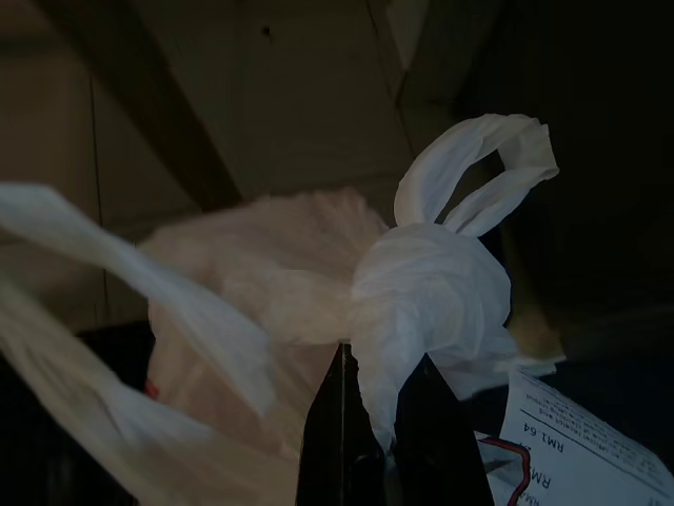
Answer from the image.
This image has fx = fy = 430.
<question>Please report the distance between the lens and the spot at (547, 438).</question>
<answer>11.7 cm</answer>
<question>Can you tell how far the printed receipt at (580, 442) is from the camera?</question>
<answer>12.1 cm</answer>
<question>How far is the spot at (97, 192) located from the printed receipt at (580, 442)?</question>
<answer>86.3 cm</answer>
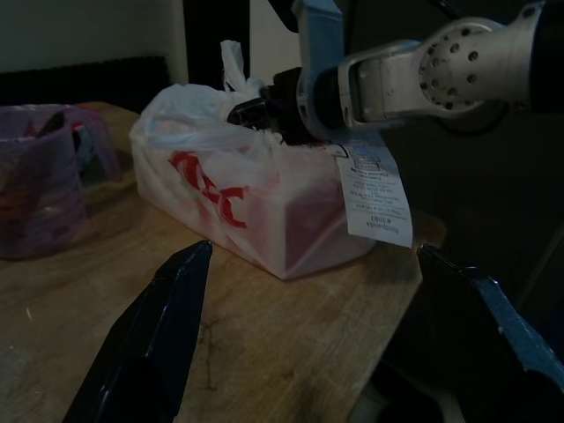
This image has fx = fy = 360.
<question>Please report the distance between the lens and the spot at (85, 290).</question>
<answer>28.1 cm</answer>
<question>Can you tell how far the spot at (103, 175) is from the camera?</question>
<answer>44.9 cm</answer>
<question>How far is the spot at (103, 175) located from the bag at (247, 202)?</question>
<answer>26.4 cm</answer>
